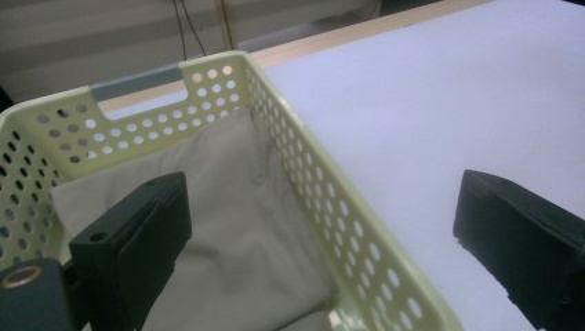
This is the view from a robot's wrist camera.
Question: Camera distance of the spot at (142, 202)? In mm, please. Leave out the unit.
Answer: 76

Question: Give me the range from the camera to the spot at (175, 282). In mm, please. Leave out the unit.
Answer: 198

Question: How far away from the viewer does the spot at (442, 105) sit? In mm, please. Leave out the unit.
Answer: 347

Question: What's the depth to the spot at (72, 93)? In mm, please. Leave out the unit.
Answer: 258

